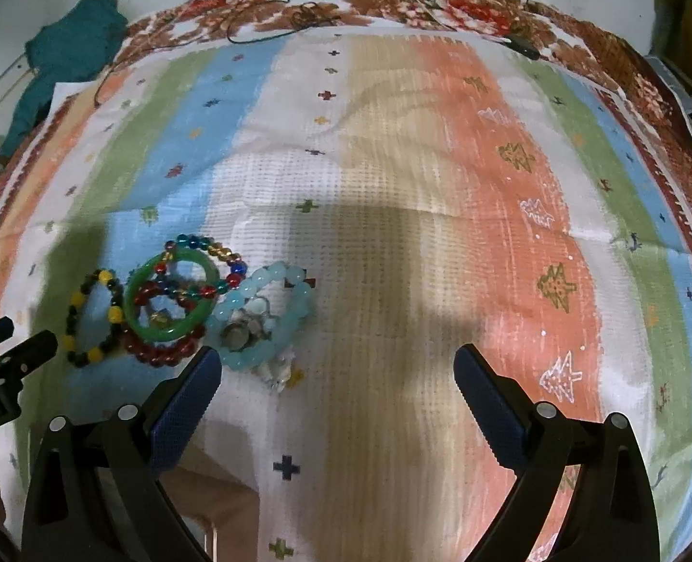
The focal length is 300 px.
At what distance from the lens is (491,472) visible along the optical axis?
13.8 centimetres

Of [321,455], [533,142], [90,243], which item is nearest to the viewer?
[321,455]

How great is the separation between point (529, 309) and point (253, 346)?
0.19 m

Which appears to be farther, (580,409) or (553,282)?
(553,282)

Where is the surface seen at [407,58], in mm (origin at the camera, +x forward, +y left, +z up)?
(319, -87, 307)

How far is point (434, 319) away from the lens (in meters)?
0.18

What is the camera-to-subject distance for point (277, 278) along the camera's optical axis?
0.19 metres

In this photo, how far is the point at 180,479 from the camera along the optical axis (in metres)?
0.14

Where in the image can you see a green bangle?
(170, 300)

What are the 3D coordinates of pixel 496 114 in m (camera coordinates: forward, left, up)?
(0.267, -0.173, 0.188)

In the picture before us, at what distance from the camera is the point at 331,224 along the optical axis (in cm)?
20.4

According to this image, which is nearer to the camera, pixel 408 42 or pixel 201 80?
pixel 201 80

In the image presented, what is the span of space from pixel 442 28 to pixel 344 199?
48.6 cm

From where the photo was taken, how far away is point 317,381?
0.17 meters

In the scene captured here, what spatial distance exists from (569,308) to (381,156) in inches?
7.67

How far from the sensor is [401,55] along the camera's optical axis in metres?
0.32

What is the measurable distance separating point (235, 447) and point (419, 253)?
0.567 ft

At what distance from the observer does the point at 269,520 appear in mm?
129
